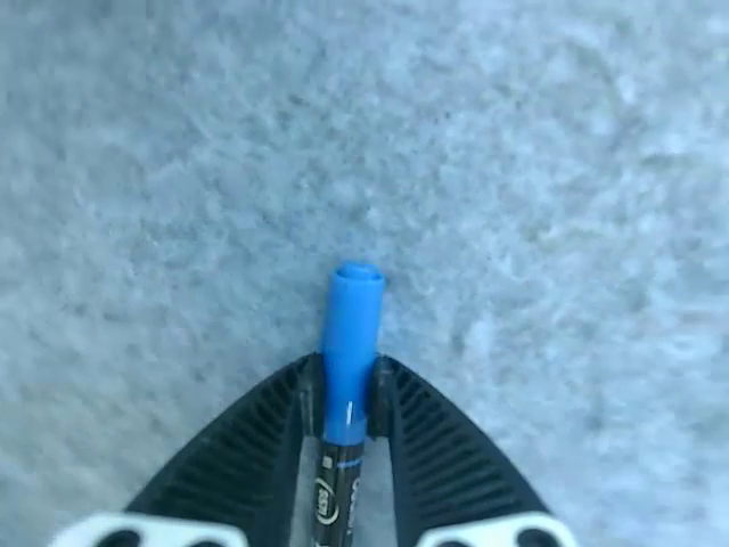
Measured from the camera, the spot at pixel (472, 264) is 118 millimetres away.
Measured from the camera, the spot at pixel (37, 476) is 144 millimetres away.
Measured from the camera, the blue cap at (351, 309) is 114 millimetres away.
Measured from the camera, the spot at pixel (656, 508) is 123 millimetres away.
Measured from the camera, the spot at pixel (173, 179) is 121 millimetres away.
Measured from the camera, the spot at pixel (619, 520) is 124 millimetres away.
